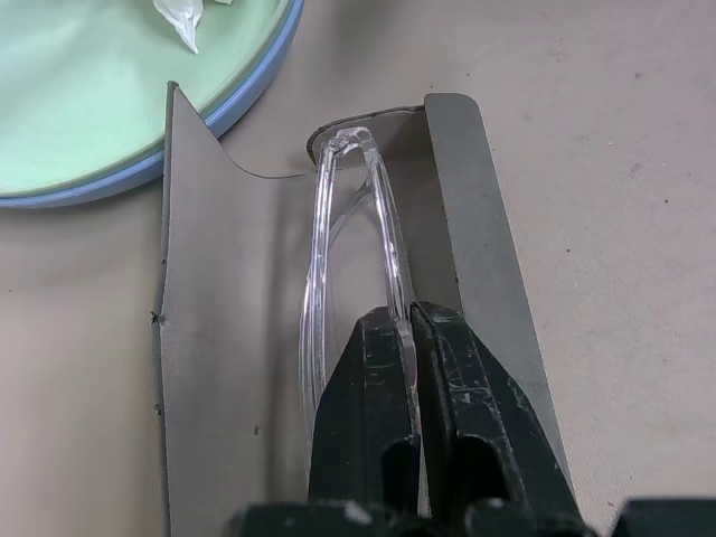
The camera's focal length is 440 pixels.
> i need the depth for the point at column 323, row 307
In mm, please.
about 134 mm
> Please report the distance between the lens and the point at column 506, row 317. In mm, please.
about 110 mm
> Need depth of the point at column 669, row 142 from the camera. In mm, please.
about 145 mm
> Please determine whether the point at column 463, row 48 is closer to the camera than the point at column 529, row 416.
no
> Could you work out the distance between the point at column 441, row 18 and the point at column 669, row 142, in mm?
about 96 mm
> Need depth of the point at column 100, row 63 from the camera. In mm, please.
about 178 mm
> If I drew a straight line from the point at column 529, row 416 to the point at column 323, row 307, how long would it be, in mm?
about 78 mm
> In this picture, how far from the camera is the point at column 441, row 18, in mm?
about 175 mm
